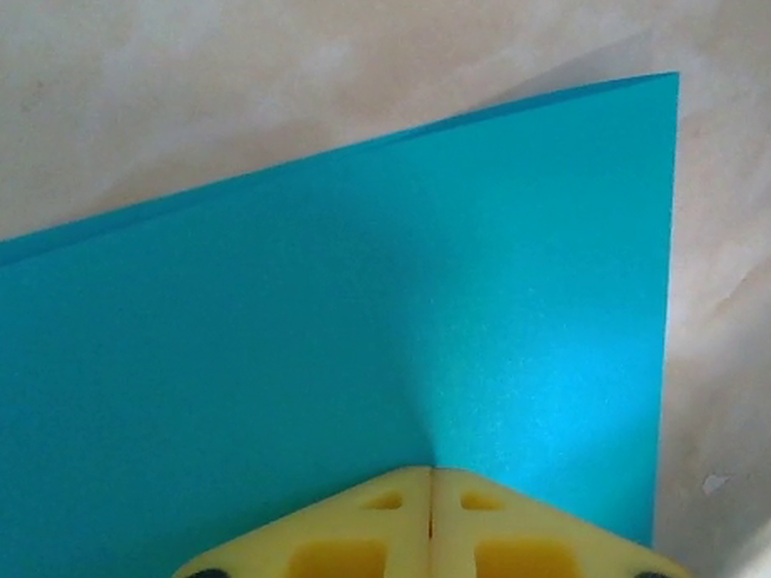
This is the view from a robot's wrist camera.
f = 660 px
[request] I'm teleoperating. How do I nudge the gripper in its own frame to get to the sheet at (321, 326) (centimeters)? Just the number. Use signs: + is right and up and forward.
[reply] [-1.2, +3.3, -0.6]
